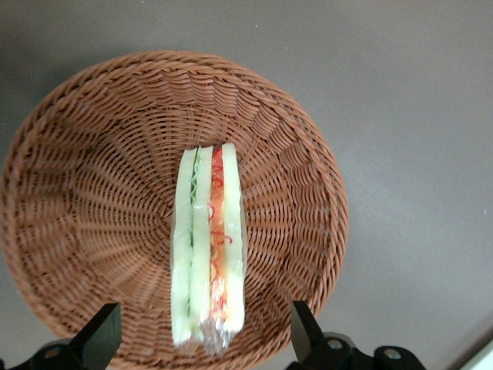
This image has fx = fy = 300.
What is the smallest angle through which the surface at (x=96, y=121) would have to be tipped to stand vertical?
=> roughly 28 deg
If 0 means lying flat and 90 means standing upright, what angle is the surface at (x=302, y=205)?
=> roughly 63 deg
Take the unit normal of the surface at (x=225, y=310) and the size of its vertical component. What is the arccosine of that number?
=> roughly 26 deg
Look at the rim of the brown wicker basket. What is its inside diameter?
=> roughly 265 mm
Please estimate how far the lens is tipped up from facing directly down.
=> roughly 12 deg
